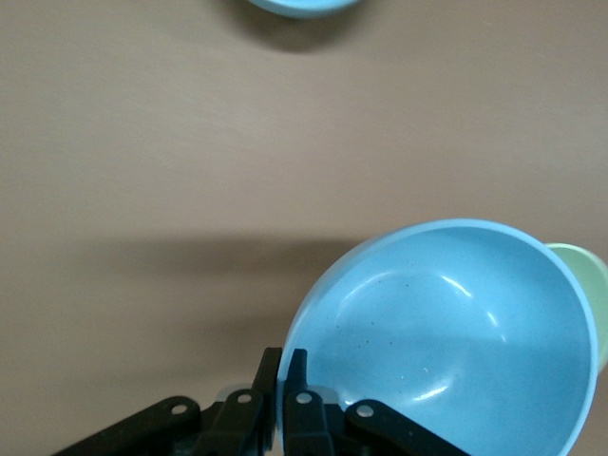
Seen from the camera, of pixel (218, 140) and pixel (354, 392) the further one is pixel (218, 140).
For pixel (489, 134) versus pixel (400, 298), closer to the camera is pixel (400, 298).
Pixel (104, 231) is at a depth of two hundred sixty millimetres.
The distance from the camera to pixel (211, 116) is two hundred sixty-two millimetres.
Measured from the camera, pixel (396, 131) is two hundred eighty-nine millimetres away.
